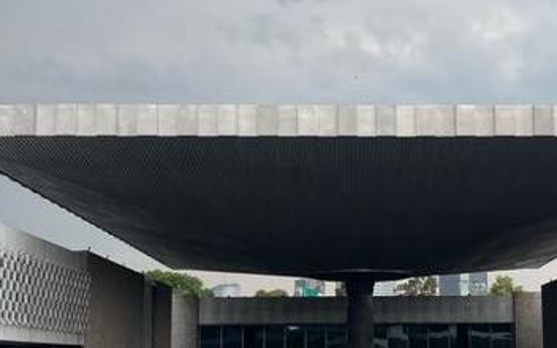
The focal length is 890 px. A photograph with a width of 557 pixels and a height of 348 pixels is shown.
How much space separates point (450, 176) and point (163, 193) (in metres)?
7.44

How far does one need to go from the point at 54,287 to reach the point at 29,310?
2063mm

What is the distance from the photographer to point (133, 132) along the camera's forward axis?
60.3 ft

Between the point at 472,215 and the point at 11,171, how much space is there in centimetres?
1286

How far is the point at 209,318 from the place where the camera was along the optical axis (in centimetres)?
4566

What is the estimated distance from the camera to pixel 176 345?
45669 mm

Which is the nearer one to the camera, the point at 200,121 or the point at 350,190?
the point at 200,121

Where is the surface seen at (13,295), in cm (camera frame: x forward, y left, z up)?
(2648, 760, -352)

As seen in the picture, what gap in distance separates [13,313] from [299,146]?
11690 millimetres

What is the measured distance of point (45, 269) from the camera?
28.8 metres

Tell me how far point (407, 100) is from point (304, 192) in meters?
5.62

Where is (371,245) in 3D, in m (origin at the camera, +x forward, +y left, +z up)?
(32.03, -3.35, -2.60)

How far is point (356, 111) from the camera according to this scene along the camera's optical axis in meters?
18.3

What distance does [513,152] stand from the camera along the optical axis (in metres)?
19.0

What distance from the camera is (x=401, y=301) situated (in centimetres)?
4405

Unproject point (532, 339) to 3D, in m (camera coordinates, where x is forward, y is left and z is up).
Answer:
(43.68, -12.82, -8.33)

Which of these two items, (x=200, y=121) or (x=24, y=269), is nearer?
(x=200, y=121)

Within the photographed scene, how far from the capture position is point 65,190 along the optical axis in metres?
24.0

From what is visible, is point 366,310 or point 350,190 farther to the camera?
point 366,310

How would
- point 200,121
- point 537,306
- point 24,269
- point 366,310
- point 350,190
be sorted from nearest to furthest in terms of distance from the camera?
1. point 200,121
2. point 350,190
3. point 24,269
4. point 366,310
5. point 537,306

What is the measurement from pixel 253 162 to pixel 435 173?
14.2ft

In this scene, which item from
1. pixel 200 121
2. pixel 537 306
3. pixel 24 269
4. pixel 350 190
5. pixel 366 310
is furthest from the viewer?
pixel 537 306

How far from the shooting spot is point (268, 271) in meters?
41.9
